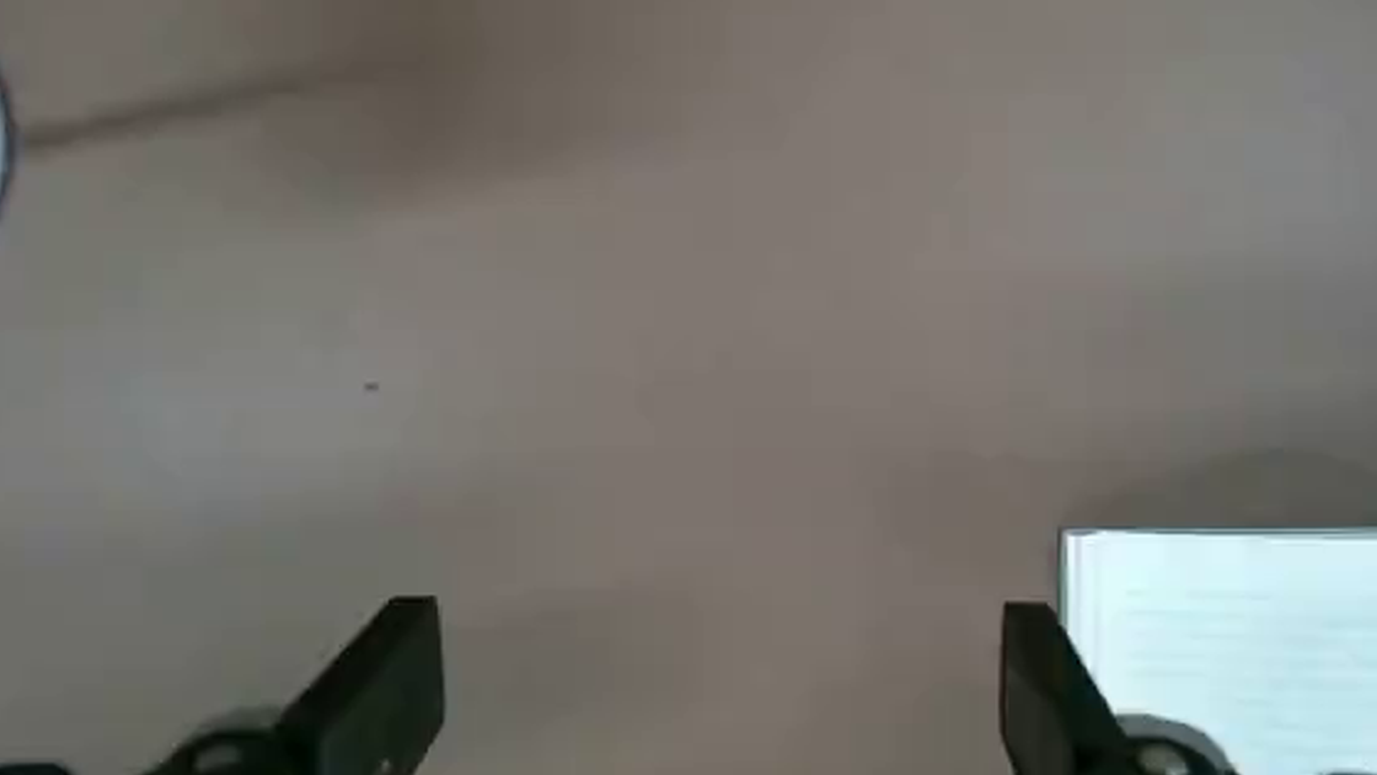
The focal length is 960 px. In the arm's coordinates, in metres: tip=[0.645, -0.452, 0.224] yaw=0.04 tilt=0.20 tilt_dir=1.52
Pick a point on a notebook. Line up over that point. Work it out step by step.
Notebook: pixel (1370, 648)
Spot straight below the gripper: (756, 469)
Offset right in the picture ≈ 0.237 m
Offset up in the picture ≈ -0.069 m
Picture right, in the arm's axes = (cos(yaw), sin(yaw)) = (cos(0.04), sin(0.04)) = (0.999, 0.040)
Picture up, in the arm's axes = (-sin(yaw), cos(yaw)) = (-0.040, 0.999)
Move = offset right * picture right + offset up * picture up = 0.237 * (0.999, 0.040) + (-0.069) * (-0.040, 0.999) = (0.240, -0.059) m
Goal = tip + move = (0.645, -0.452) + (0.240, -0.059) = (0.885, -0.511) m
Length of the move = sqrt(0.240^2 + (-0.059)^2) = 0.247 m
Lined up before the move (within 0.02 m)? 0.247 >= 0.02, so no
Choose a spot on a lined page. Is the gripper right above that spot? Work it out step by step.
Lined page: pixel (1294, 645)
Spot straight below the gripper: (756, 469)
Offset right in the picture ≈ 0.207 m
Offset up in the picture ≈ -0.067 m
Picture right, in the arm's axes = (cos(yaw), sin(yaw)) = (cos(0.04), sin(0.04)) = (0.999, 0.040)
Picture up, in the arm's axes = (-sin(yaw), cos(yaw)) = (-0.040, 0.999)
Move = offset right * picture right + offset up * picture up = 0.207 * (0.999, 0.040) + (-0.067) * (-0.040, 0.999) = (0.209, -0.059) m
Goal = tip + move = (0.645, -0.452) + (0.209, -0.059) = (0.854, -0.511) m
Length of the move = sqrt(0.209^2 + (-0.059)^2) = 0.217 m
Lined up (within 0.02 m)? 0.217 >= 0.02, so no
